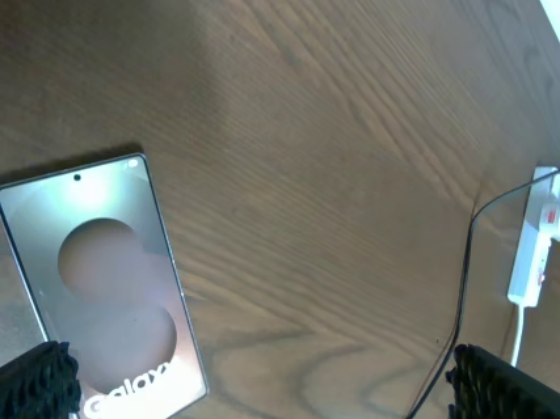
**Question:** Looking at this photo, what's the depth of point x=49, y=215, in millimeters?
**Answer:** Around 213 millimeters.

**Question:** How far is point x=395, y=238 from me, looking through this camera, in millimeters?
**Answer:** Point x=395, y=238 sits about 420 millimeters away.

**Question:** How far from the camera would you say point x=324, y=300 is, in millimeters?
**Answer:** I'd estimate 359 millimeters.

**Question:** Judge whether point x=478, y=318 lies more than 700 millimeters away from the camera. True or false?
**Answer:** false

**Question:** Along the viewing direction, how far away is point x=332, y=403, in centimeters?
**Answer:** Roughly 37.5 centimeters from the viewpoint.

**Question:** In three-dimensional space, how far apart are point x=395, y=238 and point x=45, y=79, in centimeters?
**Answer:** Straight line: 32.5 centimeters.

